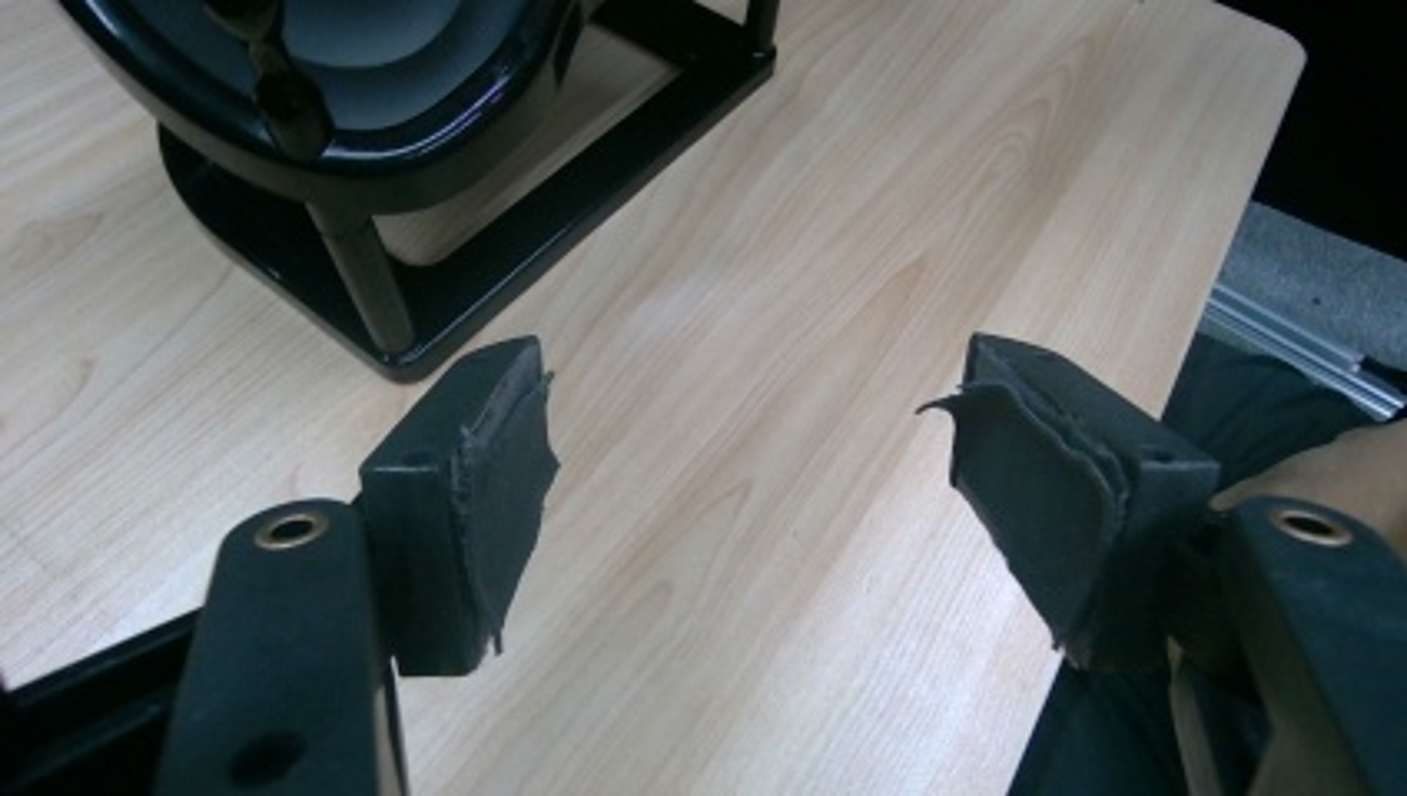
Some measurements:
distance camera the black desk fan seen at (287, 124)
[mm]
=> 181 millimetres
